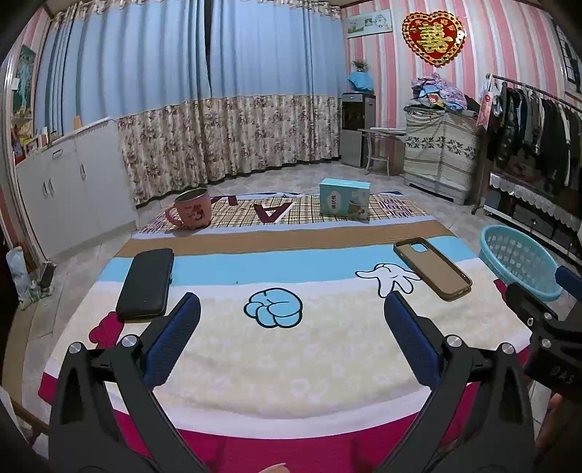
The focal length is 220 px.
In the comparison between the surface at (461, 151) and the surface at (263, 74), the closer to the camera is the surface at (461, 151).
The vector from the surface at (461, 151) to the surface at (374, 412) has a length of 2.21 m.
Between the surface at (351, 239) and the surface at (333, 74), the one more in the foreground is the surface at (351, 239).
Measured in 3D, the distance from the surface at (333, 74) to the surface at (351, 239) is 3.11 m.
